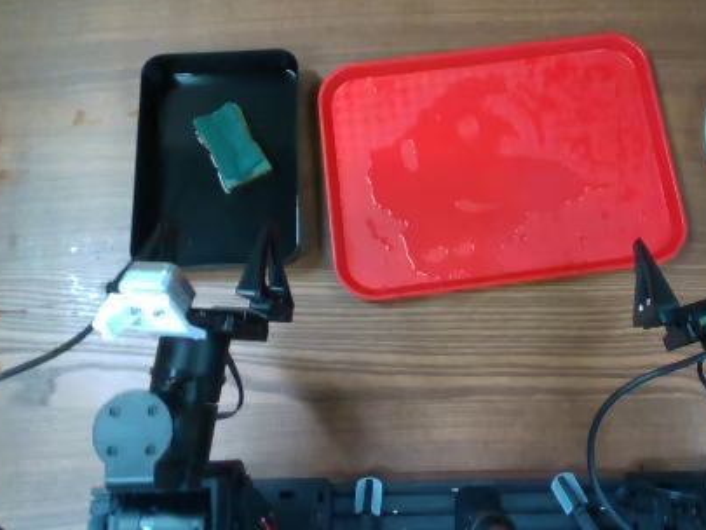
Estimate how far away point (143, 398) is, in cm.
56.5
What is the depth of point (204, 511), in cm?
60.8
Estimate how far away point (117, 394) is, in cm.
56.6
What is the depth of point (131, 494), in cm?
62.9
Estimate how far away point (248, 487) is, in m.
0.701
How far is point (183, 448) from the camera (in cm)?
59.2
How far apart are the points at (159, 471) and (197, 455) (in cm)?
7.5
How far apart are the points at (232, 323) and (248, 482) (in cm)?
16.3
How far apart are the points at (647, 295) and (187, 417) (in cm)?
40.7
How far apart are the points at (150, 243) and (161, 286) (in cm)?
4.7
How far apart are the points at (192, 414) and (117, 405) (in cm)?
6.2
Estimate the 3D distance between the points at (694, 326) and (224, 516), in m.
0.414
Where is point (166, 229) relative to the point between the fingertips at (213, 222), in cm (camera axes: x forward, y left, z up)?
1.2, 4.6, -0.6
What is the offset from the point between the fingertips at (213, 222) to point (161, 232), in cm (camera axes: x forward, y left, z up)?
0.4, 4.8, -0.9
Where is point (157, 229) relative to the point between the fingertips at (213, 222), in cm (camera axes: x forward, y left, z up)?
-0.1, 4.9, -0.6
